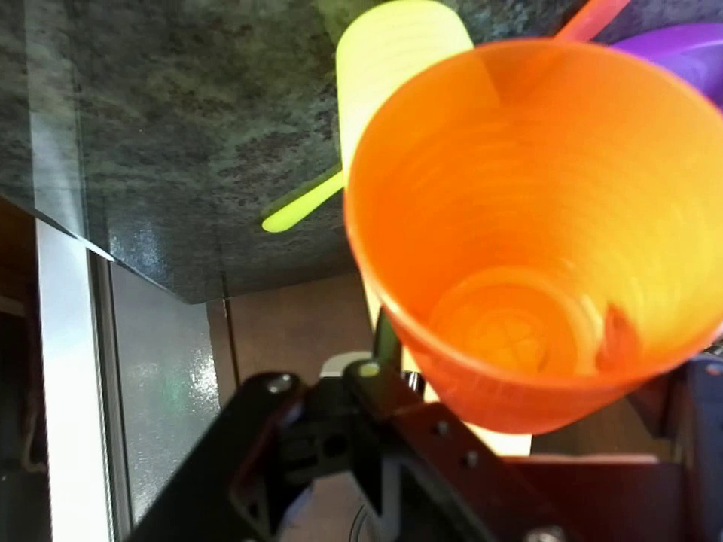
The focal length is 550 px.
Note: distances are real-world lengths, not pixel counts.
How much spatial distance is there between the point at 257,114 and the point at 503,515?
24.8 cm

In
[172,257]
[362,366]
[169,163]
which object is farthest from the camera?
[172,257]

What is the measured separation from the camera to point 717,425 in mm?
90

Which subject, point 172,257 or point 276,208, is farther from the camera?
point 172,257

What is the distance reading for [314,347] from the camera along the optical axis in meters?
0.58

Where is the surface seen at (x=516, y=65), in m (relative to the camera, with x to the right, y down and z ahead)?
(0.034, -0.045, 0.120)

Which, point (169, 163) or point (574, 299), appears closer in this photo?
point (574, 299)

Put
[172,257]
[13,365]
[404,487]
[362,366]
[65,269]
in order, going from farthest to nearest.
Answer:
[13,365], [65,269], [172,257], [362,366], [404,487]

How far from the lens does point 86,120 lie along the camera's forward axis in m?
0.26

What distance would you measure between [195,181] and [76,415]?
38.5 cm

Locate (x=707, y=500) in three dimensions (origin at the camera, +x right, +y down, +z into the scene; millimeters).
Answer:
(47, 31, 71)

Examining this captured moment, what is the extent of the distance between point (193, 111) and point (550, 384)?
23.2 centimetres

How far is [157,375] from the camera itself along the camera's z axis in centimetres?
61.1

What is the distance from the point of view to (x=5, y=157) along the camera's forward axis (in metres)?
0.28

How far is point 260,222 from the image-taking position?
416 millimetres

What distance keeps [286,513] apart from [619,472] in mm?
62

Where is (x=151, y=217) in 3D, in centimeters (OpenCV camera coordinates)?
(-13.6, -3.5, 37.4)

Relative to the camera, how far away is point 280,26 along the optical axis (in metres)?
0.23

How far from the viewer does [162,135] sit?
0.939ft

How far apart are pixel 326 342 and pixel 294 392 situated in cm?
46.9

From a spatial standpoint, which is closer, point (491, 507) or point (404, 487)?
point (491, 507)

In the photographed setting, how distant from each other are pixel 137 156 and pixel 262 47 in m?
0.10

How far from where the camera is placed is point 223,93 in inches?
10.28
